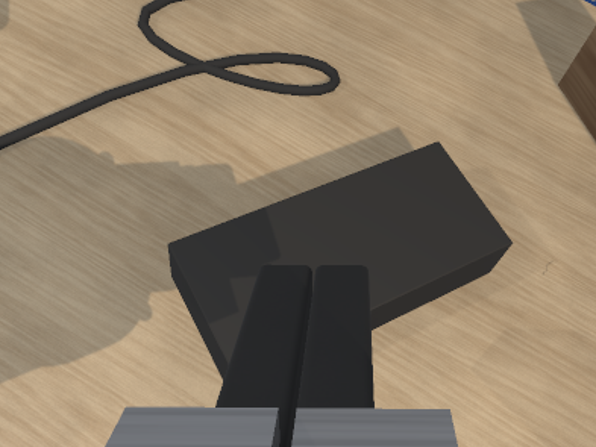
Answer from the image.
In this picture, how far from the camera is the block at pixel (346,223)? Measure in m. Answer: 0.242 m
Is the camera more than 0.2 m away from point (17,15)? Answer: Yep
Let me know whether point (542,182) is farther from the camera than 0.2 m. Answer: Yep
